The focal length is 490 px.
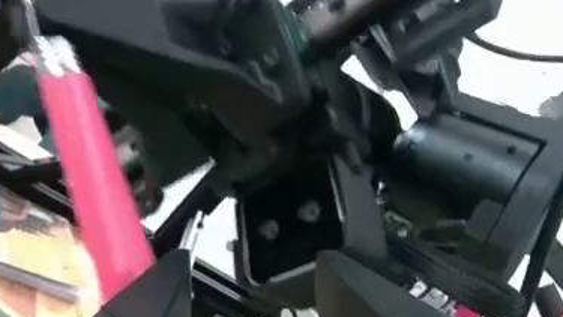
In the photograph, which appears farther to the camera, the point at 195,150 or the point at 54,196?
the point at 54,196

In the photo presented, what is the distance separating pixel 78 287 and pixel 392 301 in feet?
1.610

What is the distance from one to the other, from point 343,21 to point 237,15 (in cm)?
3.9

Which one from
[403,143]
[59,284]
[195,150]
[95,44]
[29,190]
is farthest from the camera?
[29,190]

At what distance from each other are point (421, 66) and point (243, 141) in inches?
2.92

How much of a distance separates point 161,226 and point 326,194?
561mm

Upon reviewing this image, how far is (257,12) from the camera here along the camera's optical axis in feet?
0.542

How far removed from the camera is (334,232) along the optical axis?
0.561ft

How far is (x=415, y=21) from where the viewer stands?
183 mm

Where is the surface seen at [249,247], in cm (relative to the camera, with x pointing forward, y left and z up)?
(18.1, 1.2, -3.3)

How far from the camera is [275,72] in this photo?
0.163m

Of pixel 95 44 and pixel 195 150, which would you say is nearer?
pixel 95 44

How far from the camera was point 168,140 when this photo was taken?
15.9 centimetres

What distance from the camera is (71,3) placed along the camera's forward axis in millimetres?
126

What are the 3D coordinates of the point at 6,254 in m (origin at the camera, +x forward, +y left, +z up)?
(0.440, 0.268, -0.093)

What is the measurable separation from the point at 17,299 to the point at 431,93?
1.309ft

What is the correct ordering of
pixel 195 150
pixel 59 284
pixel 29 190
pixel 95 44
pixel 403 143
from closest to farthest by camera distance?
pixel 95 44 → pixel 195 150 → pixel 403 143 → pixel 59 284 → pixel 29 190

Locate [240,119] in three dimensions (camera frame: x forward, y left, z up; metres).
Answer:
(0.161, 0.014, 0.013)

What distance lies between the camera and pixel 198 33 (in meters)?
0.153

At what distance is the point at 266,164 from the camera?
6.78 inches

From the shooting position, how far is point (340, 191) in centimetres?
17.1

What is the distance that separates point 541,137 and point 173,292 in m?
0.162

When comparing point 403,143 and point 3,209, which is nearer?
point 403,143
